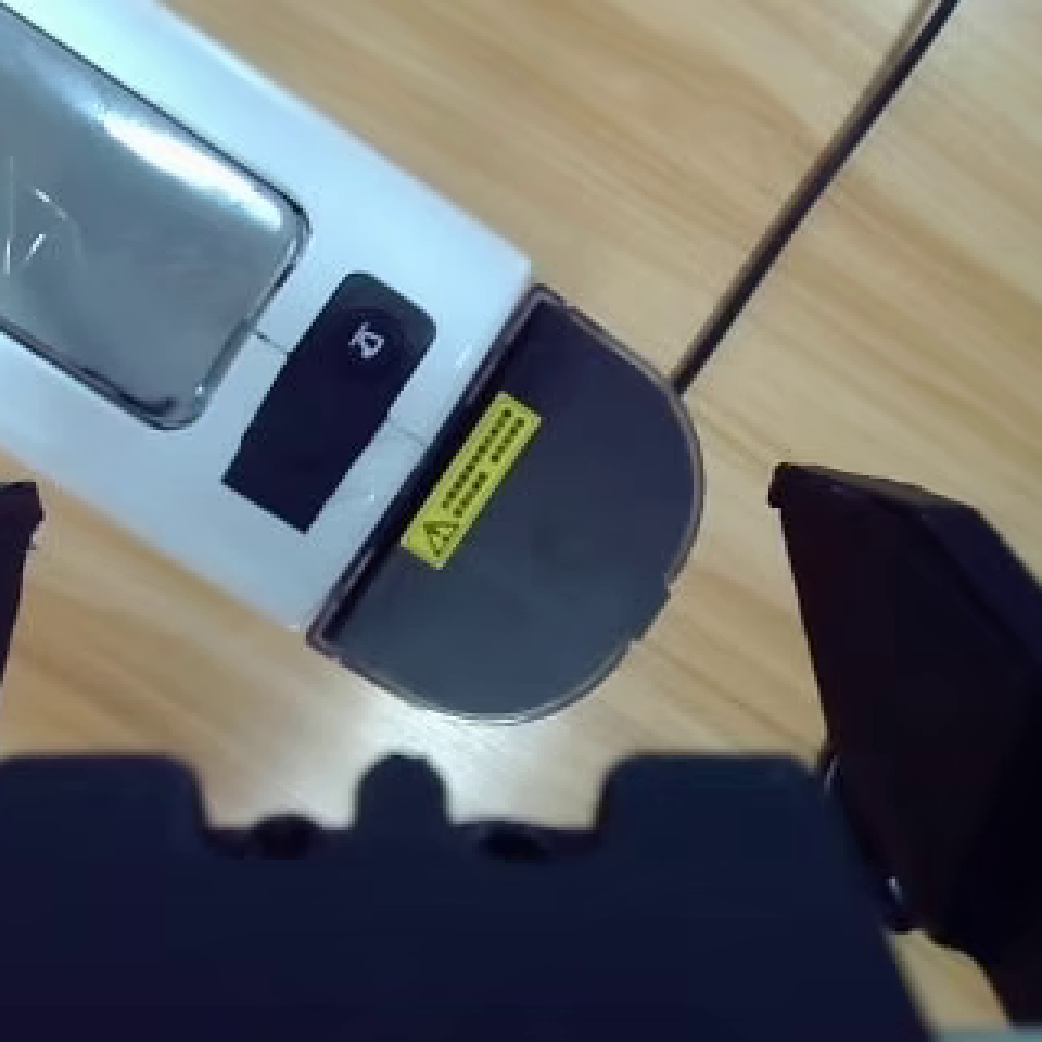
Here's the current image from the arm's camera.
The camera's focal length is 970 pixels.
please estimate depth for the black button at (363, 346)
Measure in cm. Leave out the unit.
17.9
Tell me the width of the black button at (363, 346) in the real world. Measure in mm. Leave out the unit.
21
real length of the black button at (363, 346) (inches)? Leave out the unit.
1.9
